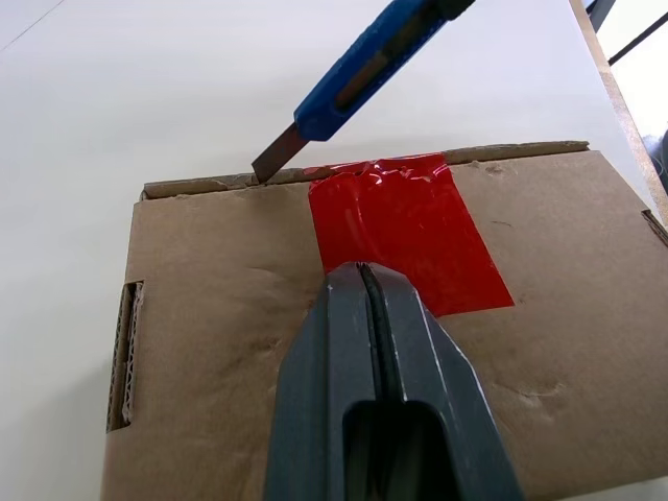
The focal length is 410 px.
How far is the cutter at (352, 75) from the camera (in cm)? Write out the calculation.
Physical span ≈ 1.2 cm
Edge pixels: (337, 59), (372, 96)
Span in the image = √((372 - 337)² + (96 - 59)²) = 51 px
Distance = focal length · physical span / span in the image = 410 · 1.2 / 51 = 9.6 cm
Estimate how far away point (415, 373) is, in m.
0.061
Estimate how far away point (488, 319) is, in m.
0.100
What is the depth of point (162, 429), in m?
0.079
